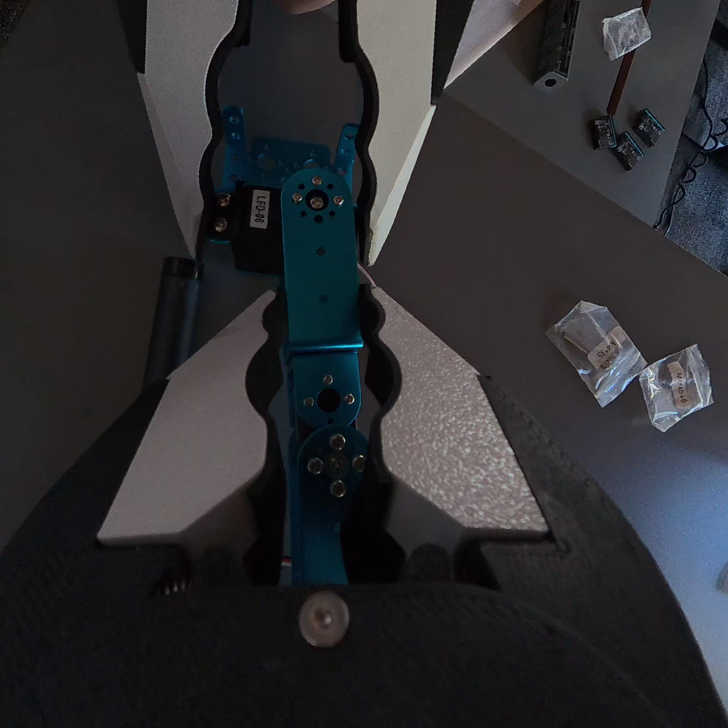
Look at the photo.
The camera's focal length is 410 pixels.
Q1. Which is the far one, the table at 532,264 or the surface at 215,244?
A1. the table at 532,264

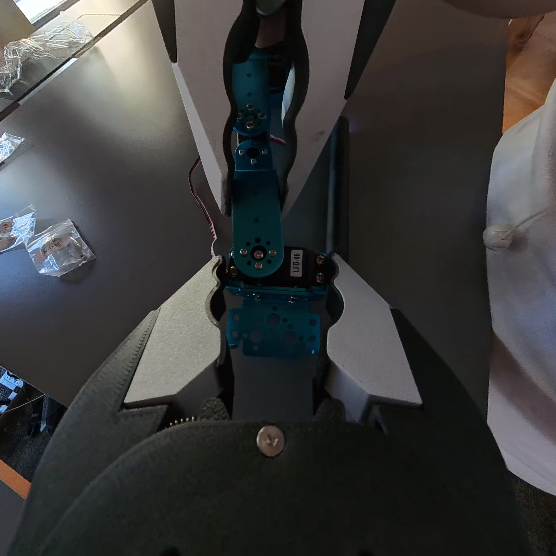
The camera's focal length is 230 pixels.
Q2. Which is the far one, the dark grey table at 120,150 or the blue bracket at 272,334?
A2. the dark grey table

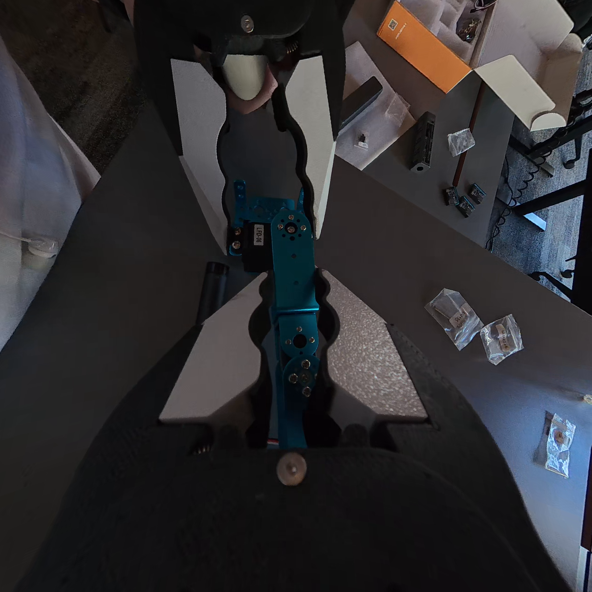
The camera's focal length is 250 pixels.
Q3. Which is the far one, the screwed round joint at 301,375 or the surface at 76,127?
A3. the surface at 76,127

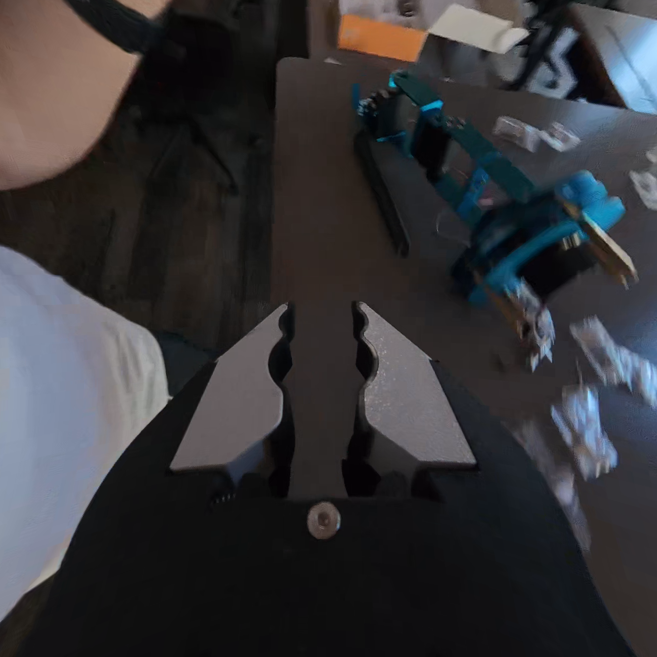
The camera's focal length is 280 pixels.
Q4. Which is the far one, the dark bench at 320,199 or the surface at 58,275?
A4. the surface at 58,275

